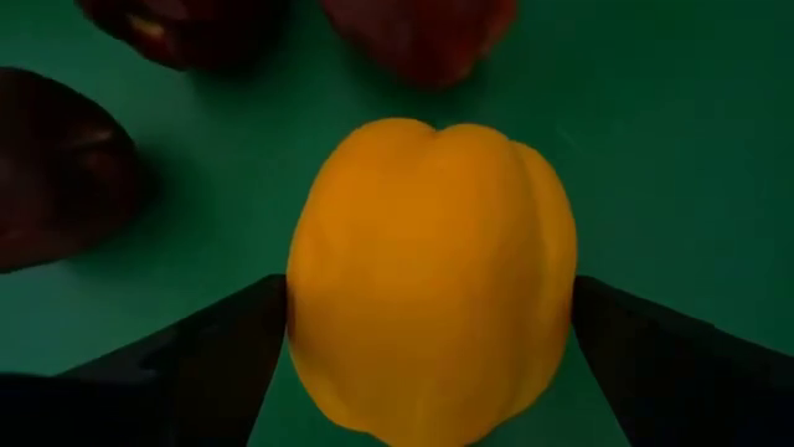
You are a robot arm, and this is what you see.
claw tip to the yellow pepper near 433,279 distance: 1.0 in
